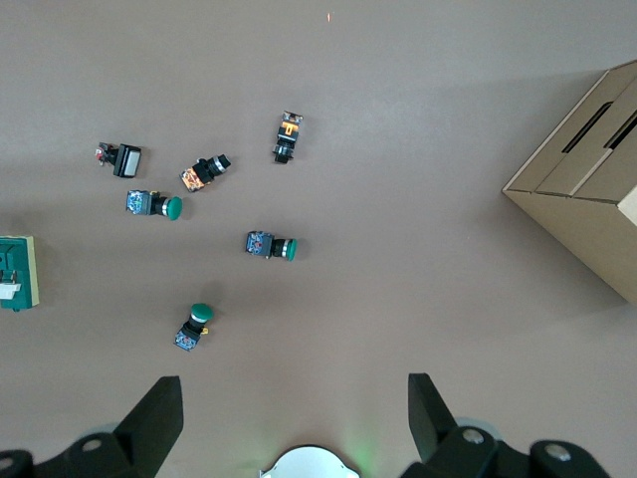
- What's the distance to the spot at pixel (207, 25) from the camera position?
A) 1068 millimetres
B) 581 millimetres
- B)
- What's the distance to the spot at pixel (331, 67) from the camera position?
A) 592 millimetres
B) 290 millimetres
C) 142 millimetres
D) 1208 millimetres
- A)
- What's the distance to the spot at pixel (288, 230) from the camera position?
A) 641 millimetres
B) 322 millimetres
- A)
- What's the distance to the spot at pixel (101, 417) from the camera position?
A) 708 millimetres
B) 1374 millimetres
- A)
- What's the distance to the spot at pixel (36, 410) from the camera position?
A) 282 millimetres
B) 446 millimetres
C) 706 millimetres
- C)
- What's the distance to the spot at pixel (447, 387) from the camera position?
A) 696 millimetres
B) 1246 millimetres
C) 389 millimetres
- A)
